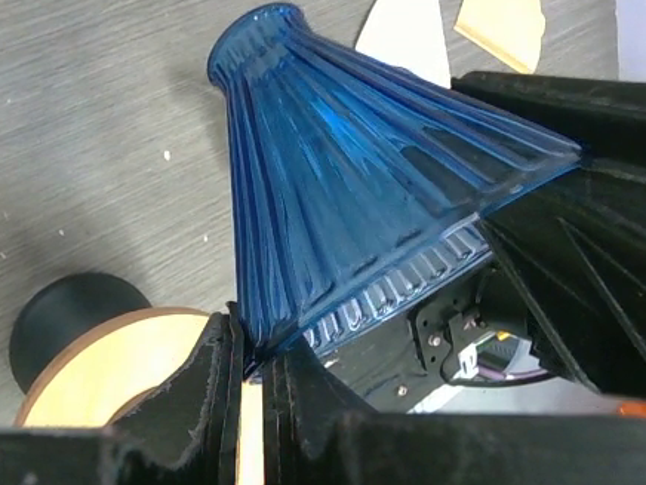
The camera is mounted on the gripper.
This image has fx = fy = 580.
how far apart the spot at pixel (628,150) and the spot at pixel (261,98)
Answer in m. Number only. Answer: 0.079
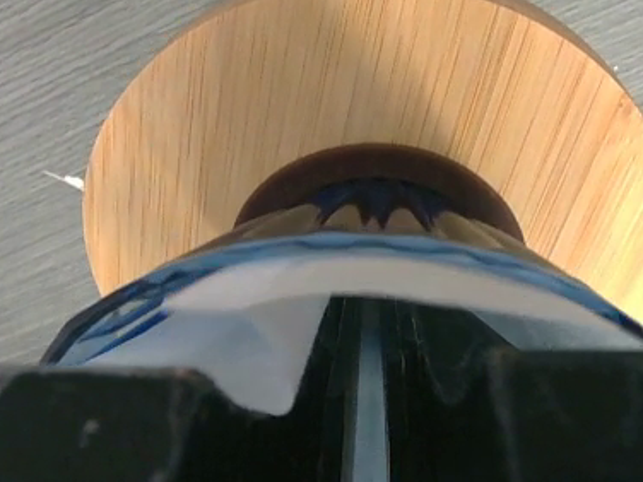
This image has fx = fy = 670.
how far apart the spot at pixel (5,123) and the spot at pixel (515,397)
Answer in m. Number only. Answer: 0.306
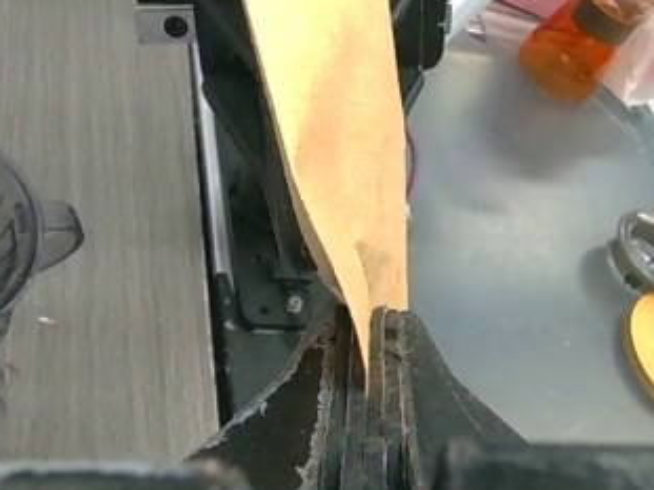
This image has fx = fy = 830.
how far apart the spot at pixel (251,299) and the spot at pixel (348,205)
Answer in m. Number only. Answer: 0.412
